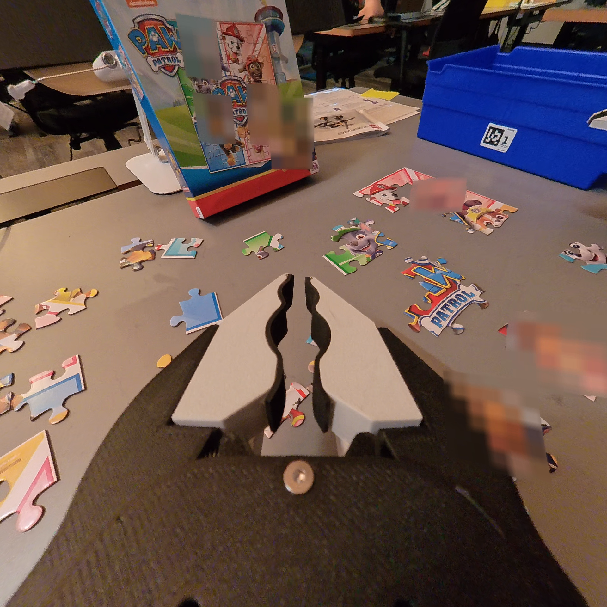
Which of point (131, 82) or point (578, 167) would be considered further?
point (578, 167)

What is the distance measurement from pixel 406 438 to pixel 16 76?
412 millimetres

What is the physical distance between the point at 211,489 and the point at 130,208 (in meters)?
0.40

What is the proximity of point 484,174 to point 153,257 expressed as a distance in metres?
0.46

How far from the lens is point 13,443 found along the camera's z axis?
6.46 inches

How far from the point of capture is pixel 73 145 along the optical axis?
5.105ft

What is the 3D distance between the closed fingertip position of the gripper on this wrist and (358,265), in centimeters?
12.5

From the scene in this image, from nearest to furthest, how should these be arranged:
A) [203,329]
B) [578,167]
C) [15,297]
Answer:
[203,329], [15,297], [578,167]

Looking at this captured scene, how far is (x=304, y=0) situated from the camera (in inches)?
13.25

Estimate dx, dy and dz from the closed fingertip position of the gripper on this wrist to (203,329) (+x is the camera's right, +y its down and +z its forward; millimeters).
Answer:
(-85, 36, 64)

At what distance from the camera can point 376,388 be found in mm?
72

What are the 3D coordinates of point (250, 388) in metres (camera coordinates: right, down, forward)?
(-0.015, 0.024, 0.072)

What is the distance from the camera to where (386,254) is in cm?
27.1

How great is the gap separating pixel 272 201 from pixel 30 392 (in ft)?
0.99

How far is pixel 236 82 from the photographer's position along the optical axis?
0.893 ft

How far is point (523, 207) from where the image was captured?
317mm

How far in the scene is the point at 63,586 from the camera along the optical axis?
0.127 ft

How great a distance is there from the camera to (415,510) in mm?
46

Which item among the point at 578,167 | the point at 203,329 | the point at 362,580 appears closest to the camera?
the point at 362,580

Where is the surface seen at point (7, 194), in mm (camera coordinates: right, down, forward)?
(-439, -162, 378)

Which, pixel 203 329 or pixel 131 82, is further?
pixel 131 82

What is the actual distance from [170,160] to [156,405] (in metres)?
0.30

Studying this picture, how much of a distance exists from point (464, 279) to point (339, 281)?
12.0cm

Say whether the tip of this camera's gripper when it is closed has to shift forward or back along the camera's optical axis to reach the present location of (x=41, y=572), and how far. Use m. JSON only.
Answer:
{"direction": "back", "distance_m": 0.111}

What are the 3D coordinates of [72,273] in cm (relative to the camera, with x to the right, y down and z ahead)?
(-24.1, -3.1, 26.5)

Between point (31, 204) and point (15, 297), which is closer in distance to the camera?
point (15, 297)

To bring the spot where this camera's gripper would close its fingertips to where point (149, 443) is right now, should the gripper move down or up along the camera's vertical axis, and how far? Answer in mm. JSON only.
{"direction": "down", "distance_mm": 47}
